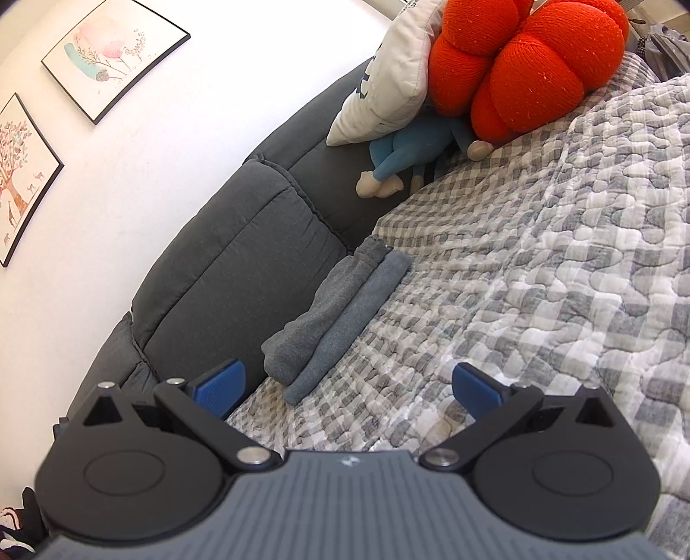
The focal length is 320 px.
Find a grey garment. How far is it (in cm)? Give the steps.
Position in the image: (389, 273)
Edge pixels: (288, 403), (405, 253)
Span in pixels = sqrt((405 - 288)^2 + (403 - 253)^2) = 190 px
Physical span: about 24.2 cm
Depth = focal length * physical span / span in pixels = 320 * 24.2 / 190 = 40.8 cm
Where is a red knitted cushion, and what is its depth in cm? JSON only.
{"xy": [535, 92], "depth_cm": 28.0}
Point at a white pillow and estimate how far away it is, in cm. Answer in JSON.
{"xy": [389, 98], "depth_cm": 45.4}
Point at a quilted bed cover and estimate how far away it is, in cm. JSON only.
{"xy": [550, 273], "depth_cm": 15.7}
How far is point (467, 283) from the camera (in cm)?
25.3
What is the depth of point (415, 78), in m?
0.391
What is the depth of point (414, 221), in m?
0.491
